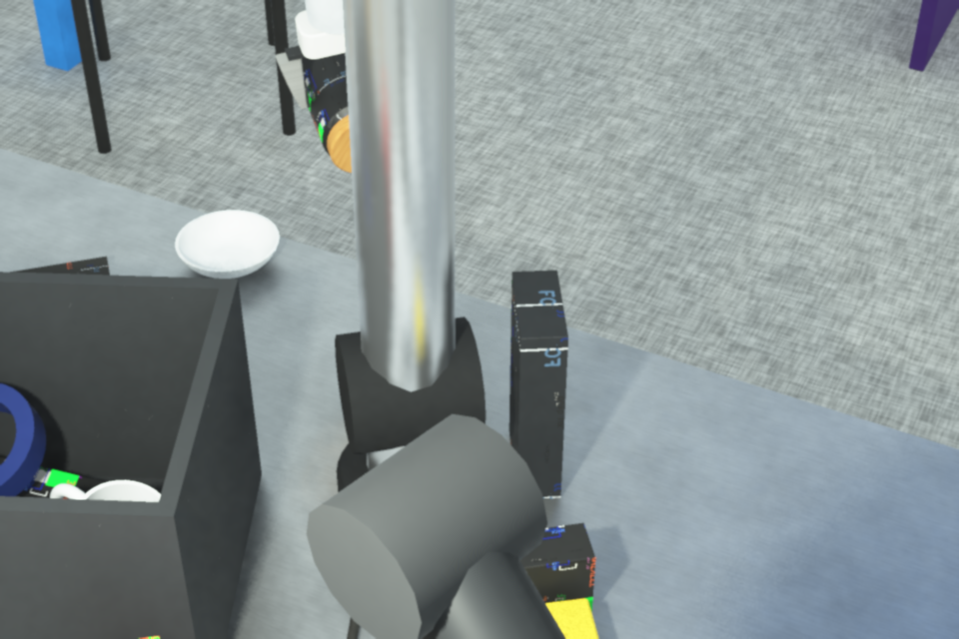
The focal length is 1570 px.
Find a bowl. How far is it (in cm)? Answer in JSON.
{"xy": [227, 244], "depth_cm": 165.4}
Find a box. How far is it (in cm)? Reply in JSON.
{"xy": [538, 375], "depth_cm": 128.0}
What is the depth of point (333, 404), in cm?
146.7
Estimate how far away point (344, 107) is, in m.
1.40
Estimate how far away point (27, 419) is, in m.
1.26
